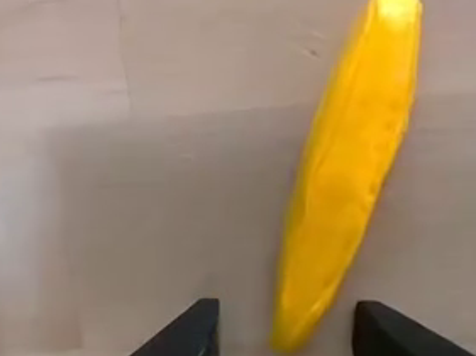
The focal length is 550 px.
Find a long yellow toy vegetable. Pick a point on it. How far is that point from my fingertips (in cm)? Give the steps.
Where the fingertips would meet: pixel (300, 328), depth ≈ 11.0 cm
Long yellow toy vegetable: pixel (346, 168), depth ≈ 9.6 cm
Forward = object depth - fingertip depth = 9.6 - 11.0 = -1.4 cm
Right of the fingertips ≈ 0.7 cm
Down from the fingertips ≈ -3.0 cm
Total distance = √(forward² + right² + down²) = √((-1.4)² + 0.7² + (-3.0)²) = 3.4 cm
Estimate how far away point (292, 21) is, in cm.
9.9
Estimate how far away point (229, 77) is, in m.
0.102
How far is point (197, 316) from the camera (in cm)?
9.6
